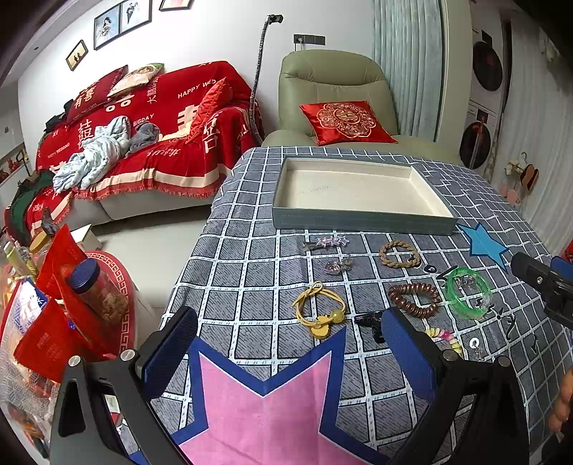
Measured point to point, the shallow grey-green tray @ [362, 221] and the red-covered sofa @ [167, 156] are 41.1 inches apart.
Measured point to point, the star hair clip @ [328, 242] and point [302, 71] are 52.1 inches apart.
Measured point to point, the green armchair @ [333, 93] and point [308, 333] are 54.5 inches apart.
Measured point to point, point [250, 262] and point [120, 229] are 59.4 inches apart.
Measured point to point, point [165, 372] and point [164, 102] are 69.4 inches apart.
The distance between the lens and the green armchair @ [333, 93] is 43.4 inches.
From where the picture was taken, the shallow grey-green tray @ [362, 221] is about 11.4 inches away.
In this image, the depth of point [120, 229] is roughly 48.7 inches.
